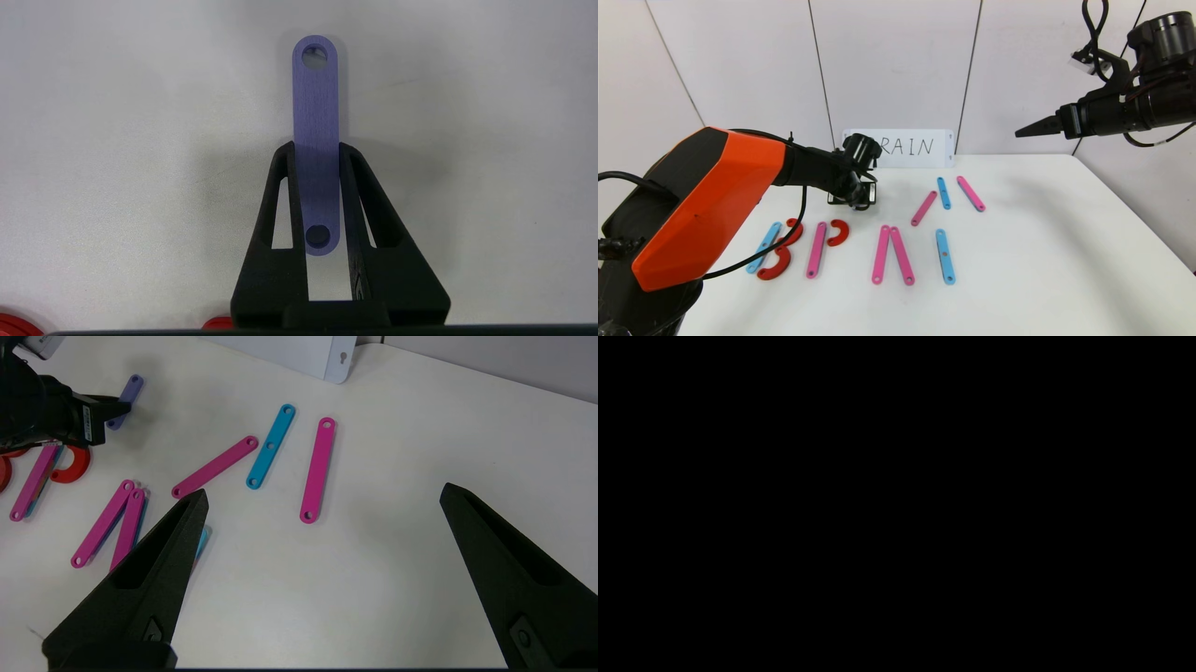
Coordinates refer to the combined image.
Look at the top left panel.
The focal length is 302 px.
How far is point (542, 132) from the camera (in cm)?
12.5
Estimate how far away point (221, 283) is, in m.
0.13
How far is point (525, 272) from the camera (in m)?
0.13
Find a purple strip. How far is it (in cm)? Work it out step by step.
Position in the image: (315, 116)
Edge pixels: (315, 35), (317, 255)
Apparent span = √((317 - 315)² + (255 - 35)²) = 220 px
True span ≈ 8.6 cm
Distance from the camera = focal length · true span / apparent span = 302 · 8.6 / 220 = 11.8 cm
